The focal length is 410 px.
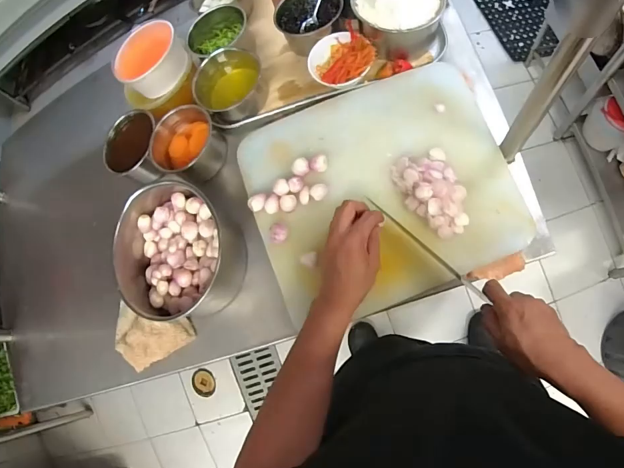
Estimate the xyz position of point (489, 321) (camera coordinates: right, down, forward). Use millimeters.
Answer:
(214, 108, 457)

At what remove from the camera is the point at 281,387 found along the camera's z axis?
1.462 feet

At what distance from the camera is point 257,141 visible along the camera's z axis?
0.66 m

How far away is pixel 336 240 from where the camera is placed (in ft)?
1.74

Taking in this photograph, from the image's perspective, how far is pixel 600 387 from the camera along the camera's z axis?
327 mm

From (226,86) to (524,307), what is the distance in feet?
1.92

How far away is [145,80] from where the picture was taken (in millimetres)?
596

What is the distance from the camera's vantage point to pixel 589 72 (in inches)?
37.75

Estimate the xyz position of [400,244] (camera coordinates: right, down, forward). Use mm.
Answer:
(125, 14, 568)

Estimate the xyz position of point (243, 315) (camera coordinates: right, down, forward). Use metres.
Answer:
(-0.114, 0.126, 0.645)

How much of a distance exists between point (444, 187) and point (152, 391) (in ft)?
4.73

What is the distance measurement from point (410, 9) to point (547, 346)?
0.53m

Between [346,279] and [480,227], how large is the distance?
0.21 meters

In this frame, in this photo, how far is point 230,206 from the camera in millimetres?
689

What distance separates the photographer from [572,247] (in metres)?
1.30

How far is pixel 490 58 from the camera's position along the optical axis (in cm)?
144.7
